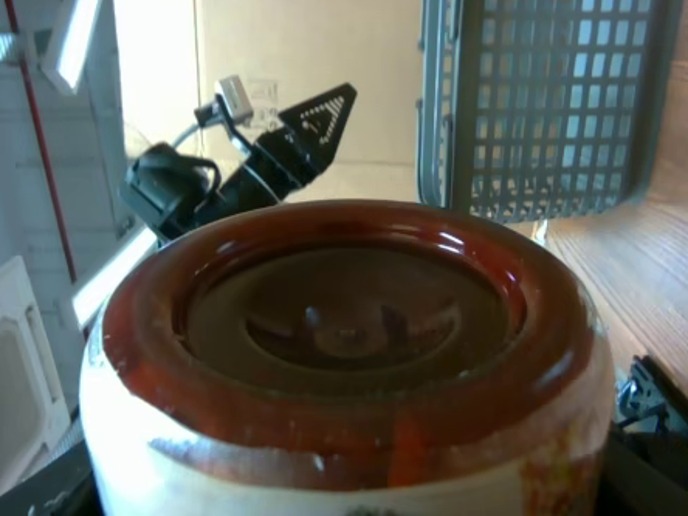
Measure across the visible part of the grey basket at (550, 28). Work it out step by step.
True size ≈ 35.2 cm
Edge pixels: (423, 88), (663, 91)
Apparent size = √((663 − 423)² + (91 − 88)²) = 240 px
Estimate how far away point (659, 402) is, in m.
0.582
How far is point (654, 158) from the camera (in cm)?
64.1
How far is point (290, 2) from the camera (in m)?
0.885
